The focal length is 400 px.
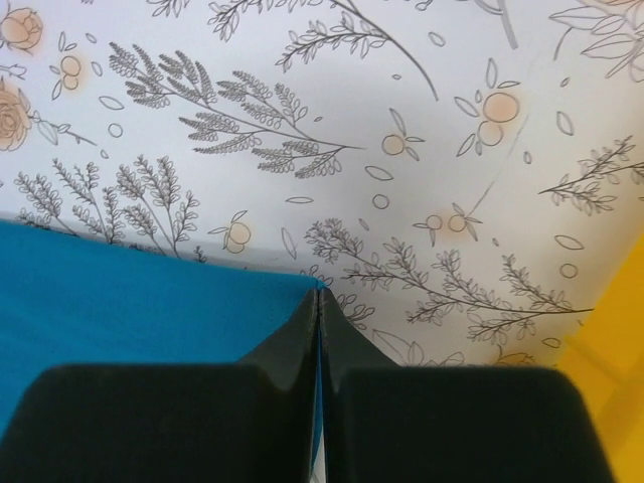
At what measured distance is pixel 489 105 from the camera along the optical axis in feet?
0.49

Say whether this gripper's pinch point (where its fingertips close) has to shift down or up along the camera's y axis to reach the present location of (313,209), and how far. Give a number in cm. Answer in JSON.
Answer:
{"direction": "up", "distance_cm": 3.4}

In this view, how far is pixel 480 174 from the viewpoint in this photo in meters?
0.15

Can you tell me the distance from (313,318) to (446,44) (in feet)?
0.37

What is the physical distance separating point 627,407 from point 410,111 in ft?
0.39

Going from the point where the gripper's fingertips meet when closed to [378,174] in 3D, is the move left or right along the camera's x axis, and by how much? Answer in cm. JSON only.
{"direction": "right", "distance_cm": 2.4}

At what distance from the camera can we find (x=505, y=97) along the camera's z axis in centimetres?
14.8

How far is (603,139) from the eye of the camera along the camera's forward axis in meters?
0.15

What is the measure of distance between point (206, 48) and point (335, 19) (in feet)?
0.17

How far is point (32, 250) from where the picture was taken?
17.8 cm

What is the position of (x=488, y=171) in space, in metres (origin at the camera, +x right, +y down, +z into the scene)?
(0.065, -0.029, 0.153)

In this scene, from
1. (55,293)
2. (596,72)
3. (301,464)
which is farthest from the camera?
(55,293)

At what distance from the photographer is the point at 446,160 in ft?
0.51

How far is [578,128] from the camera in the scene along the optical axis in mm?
147

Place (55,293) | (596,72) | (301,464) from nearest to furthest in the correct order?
(301,464), (596,72), (55,293)

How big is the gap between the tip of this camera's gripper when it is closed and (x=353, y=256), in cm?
2.6

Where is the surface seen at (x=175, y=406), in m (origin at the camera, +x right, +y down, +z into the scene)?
(-0.012, 0.013, 0.032)

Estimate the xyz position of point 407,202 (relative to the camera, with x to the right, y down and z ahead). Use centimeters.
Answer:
(3.4, -1.7, 15.9)

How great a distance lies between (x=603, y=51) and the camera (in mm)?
142

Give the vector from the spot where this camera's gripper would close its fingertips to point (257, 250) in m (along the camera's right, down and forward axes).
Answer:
(-0.027, -0.017, 0.020)

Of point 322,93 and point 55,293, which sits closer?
point 322,93

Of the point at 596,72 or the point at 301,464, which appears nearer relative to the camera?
the point at 301,464

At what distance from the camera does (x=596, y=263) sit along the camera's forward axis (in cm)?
15.4

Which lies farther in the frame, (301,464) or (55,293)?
(55,293)

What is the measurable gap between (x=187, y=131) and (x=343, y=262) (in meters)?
0.09

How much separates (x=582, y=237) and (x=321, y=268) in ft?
0.34

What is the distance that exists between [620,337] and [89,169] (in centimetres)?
21.5
